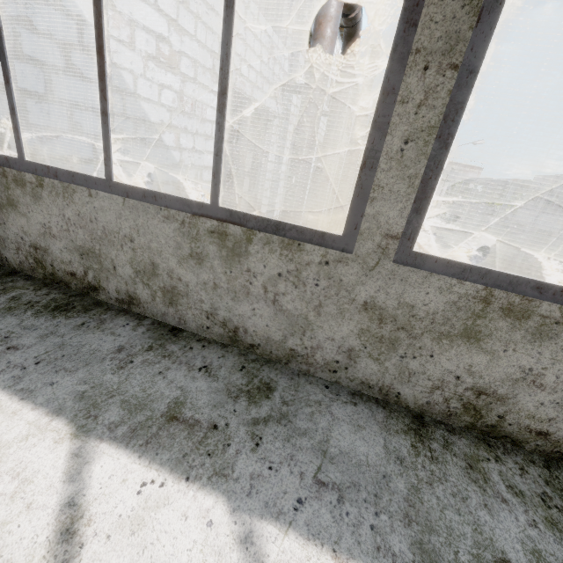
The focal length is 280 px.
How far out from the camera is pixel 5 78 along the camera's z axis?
1.68m

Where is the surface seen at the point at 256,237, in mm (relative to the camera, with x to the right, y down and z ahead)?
(-137, -237, 1535)

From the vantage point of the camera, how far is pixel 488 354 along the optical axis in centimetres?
137

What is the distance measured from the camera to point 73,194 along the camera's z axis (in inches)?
71.7

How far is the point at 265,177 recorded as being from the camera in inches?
338

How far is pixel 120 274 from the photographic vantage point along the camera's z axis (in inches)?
75.9

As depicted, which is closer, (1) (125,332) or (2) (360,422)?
(2) (360,422)

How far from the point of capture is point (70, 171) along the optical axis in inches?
69.3

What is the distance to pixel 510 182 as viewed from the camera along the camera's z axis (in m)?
32.1

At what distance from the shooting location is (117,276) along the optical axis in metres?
1.94

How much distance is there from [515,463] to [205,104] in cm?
567

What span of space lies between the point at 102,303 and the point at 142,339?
550 millimetres

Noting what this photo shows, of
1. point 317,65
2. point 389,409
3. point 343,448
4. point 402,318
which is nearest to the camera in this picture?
point 343,448

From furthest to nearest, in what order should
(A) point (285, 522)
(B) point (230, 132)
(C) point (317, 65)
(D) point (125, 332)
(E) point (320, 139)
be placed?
1. (B) point (230, 132)
2. (E) point (320, 139)
3. (C) point (317, 65)
4. (D) point (125, 332)
5. (A) point (285, 522)

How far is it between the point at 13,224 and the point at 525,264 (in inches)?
1260

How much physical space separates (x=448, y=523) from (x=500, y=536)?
0.67 ft

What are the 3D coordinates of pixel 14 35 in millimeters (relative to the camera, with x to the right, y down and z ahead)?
(-2136, -1967, 2252)

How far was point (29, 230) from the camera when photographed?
6.75ft

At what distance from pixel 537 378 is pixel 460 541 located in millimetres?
805

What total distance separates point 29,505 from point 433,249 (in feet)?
110

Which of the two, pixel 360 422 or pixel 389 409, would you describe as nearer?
pixel 360 422

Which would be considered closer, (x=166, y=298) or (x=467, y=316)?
(x=467, y=316)

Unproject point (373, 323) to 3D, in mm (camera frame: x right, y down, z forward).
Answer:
(489, 222, 1497)
